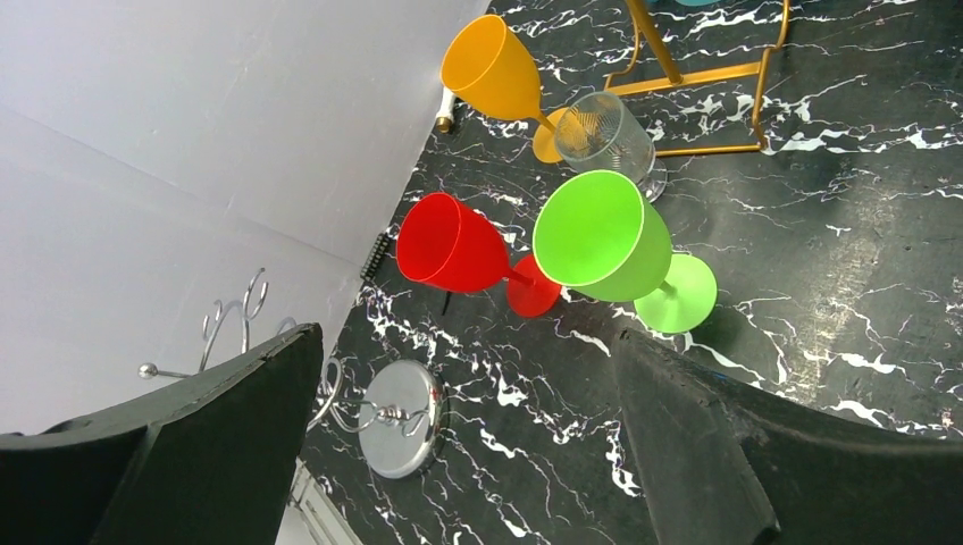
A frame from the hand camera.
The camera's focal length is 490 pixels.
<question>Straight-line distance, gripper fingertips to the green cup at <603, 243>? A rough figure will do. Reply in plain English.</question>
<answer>The straight-line distance between the gripper tips and the green cup at <603, 243> is 259 mm.</answer>
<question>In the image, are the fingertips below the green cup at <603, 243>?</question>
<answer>Yes.</answer>
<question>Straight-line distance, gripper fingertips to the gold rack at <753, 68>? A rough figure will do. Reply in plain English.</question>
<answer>The straight-line distance between the gripper tips and the gold rack at <753, 68> is 404 mm.</answer>
